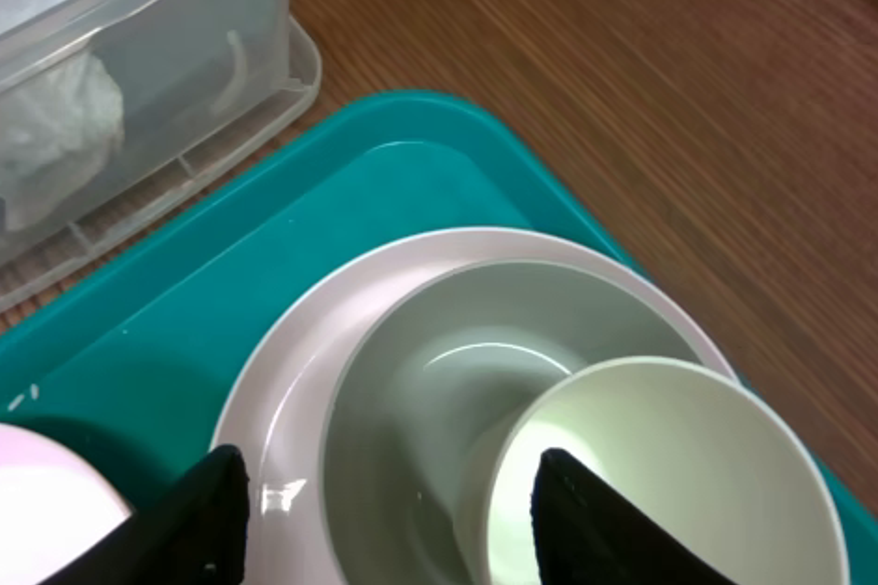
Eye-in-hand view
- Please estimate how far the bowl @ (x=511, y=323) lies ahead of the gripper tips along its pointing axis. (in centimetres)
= 10.4
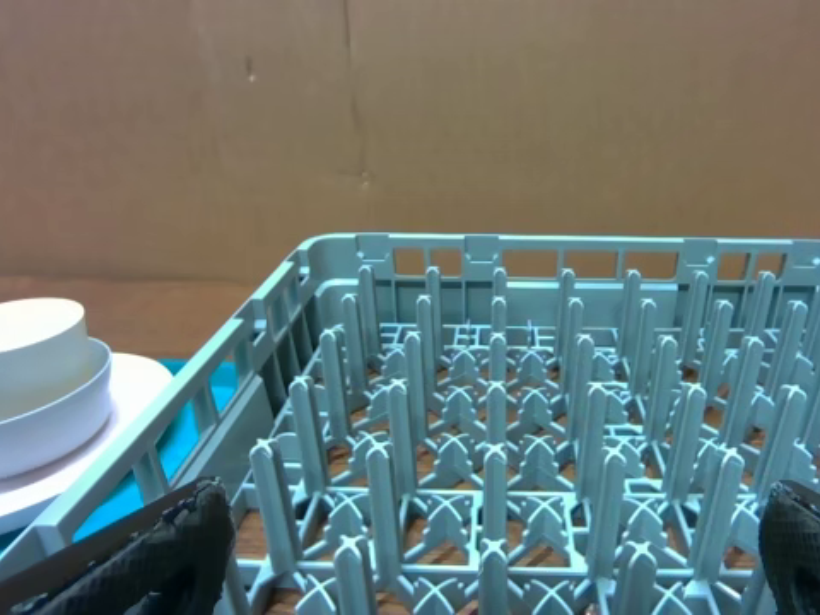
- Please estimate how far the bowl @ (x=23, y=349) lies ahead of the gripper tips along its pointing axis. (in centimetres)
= 20.9
